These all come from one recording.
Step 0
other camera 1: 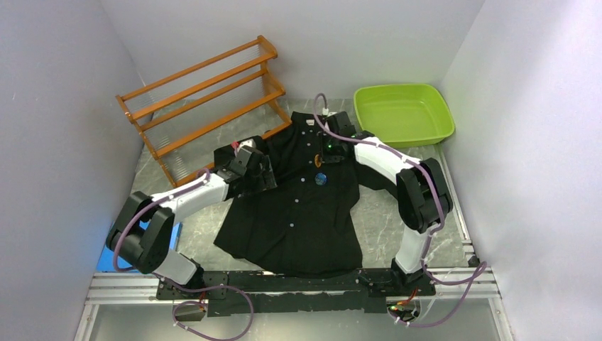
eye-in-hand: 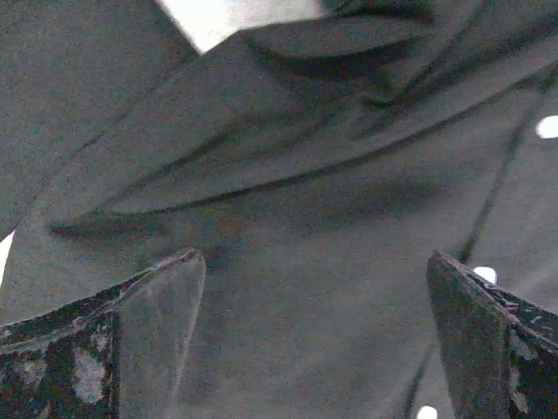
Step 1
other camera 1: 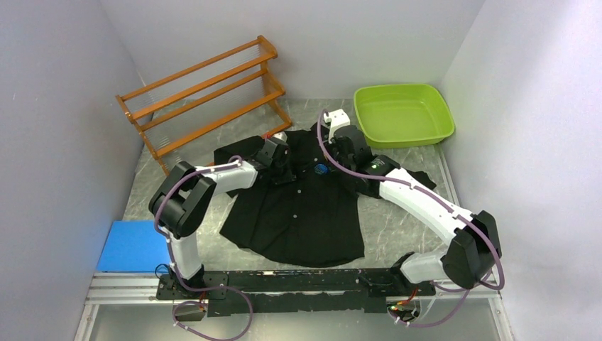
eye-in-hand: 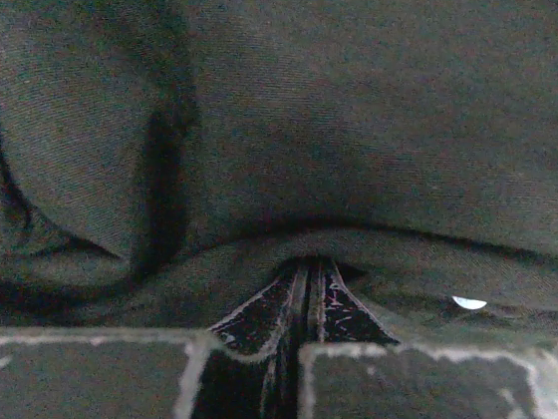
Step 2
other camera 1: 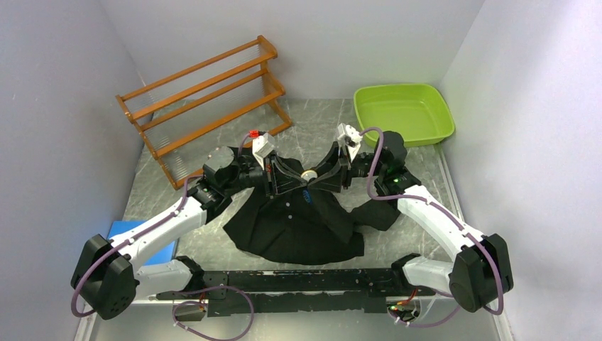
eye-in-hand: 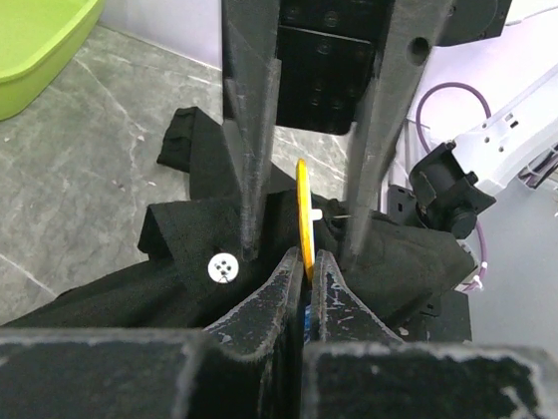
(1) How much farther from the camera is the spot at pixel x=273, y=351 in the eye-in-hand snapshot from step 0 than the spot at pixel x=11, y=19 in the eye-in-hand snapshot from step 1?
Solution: 104 mm
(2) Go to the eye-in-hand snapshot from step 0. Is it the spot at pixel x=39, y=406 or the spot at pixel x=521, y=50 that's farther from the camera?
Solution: The spot at pixel x=521, y=50
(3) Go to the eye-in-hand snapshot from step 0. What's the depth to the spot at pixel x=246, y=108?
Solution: 174 mm
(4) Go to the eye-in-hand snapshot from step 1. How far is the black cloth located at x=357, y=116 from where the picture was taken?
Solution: 111 mm
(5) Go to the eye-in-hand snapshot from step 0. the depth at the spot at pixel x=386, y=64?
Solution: 177 mm
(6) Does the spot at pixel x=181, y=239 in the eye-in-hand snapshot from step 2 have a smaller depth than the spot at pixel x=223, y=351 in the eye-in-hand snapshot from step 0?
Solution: Yes
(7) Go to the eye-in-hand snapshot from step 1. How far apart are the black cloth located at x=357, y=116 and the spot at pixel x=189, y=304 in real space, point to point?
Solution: 76 mm
